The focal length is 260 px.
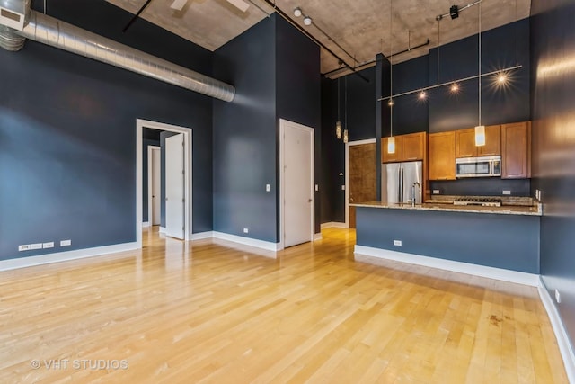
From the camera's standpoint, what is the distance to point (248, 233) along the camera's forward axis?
544 cm

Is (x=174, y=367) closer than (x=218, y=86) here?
Yes

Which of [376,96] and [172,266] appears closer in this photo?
[172,266]

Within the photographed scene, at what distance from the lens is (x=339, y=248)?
16.5 feet

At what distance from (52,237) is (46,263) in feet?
1.26

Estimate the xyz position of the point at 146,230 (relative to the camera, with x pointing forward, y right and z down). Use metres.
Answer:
(7.17, -3.92, 1.08)

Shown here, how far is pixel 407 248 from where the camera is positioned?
4.09 m

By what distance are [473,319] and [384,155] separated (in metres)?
4.46

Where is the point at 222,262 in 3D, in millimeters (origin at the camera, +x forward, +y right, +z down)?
(4152, -1051, 1131)

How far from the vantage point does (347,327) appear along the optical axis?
87.0 inches

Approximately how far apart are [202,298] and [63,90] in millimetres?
4109

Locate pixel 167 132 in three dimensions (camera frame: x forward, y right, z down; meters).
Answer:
(6.52, -3.04, -1.50)

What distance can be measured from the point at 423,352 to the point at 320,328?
0.78 metres

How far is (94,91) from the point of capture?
4445mm

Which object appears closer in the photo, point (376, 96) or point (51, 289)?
point (51, 289)

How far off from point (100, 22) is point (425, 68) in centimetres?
684

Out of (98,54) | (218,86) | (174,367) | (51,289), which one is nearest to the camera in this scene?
(174,367)

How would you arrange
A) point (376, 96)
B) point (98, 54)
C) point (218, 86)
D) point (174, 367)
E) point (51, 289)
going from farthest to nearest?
point (376, 96)
point (218, 86)
point (98, 54)
point (51, 289)
point (174, 367)

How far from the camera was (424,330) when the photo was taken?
85.3 inches

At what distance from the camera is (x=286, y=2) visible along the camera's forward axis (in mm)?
4504

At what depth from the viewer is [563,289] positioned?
1936 mm

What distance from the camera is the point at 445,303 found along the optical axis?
2.67m

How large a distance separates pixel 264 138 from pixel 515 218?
403cm
